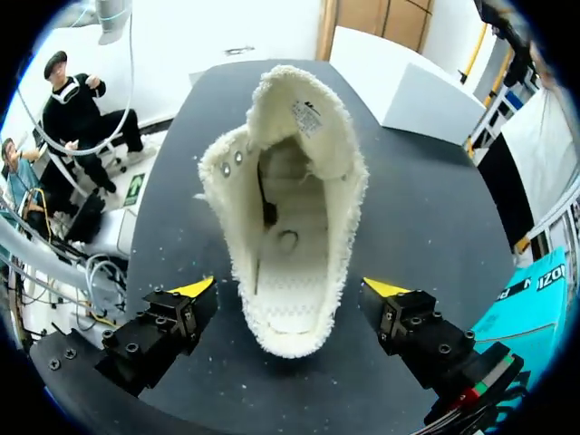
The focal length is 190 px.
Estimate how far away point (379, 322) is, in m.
0.08
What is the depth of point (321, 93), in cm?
9.6
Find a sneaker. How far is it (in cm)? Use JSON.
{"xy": [296, 303], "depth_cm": 14.7}
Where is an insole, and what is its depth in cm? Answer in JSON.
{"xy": [293, 272], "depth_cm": 16.1}
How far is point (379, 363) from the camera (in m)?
0.13
